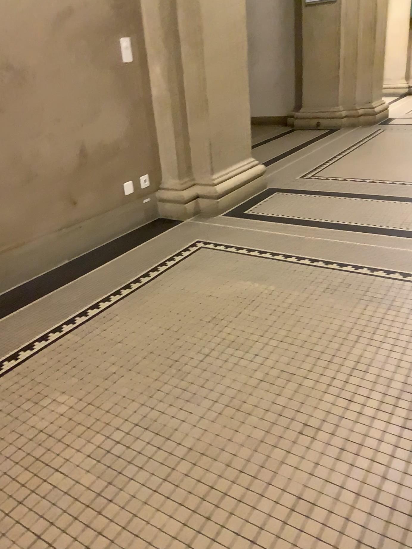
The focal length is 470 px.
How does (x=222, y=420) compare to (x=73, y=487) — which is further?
(x=222, y=420)

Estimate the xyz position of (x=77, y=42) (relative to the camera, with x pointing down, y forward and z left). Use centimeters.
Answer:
(-137, 279, 76)

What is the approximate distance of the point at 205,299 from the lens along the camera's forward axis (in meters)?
2.34

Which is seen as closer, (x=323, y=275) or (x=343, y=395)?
(x=343, y=395)

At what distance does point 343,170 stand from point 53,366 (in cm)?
344

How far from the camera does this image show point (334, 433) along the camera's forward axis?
147 centimetres

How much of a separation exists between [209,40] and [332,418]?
9.31 ft

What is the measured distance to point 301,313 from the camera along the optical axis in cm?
214

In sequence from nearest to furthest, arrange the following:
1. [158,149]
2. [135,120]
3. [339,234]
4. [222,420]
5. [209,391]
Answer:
1. [222,420]
2. [209,391]
3. [339,234]
4. [135,120]
5. [158,149]

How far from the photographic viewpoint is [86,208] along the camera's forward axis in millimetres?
3043

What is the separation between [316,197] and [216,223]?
0.94 metres

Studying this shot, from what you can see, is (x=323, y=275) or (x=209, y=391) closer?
(x=209, y=391)

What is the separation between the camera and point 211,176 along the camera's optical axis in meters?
3.64

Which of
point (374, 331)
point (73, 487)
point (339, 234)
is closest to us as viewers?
point (73, 487)

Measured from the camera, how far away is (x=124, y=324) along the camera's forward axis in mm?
2189

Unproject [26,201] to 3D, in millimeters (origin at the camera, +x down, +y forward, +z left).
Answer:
(-413, 2671, 1014)

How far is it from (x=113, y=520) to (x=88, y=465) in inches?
8.9

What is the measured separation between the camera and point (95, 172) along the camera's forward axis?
305 cm

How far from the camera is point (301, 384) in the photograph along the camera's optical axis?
5.58ft

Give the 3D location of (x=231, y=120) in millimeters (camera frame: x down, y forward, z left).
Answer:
(-1167, 3594, -197)

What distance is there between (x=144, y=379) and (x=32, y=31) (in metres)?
1.98

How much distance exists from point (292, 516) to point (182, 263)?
1721 mm

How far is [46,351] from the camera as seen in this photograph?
2040mm
